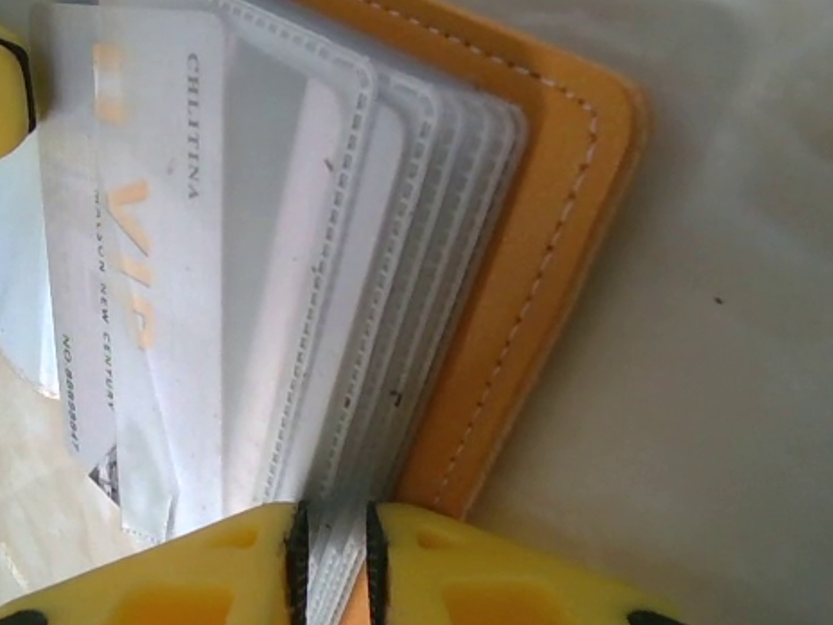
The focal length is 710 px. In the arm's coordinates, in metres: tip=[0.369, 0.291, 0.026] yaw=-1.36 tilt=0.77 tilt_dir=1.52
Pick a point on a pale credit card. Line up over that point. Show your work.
Pale credit card: pixel (146, 281)
Spot straight below the gripper: (338, 536)
Gap right in the picture ≈ -0.036 m
Gap up in the picture ≈ 0.029 m
Picture right, in the arm's axes = (cos(yaw), sin(yaw)) = (cos(-1.36), sin(-1.36)) = (0.209, -0.978)
Picture up, in the arm's axes = (-sin(yaw), cos(yaw)) = (0.978, 0.209)
Move = gap right × picture right + gap up × picture up = -0.036 × (0.209, -0.978) + 0.029 × (0.978, 0.209) = (0.021, 0.041) m
Target = tip + move = (0.369, 0.291) + (0.021, 0.041) = (0.390, 0.332) m
Length of the move = √(0.021² + 0.041²) = 0.046 m
Lined up before the move (within 0.02 m)? 0.046 ≥ 0.02, so no
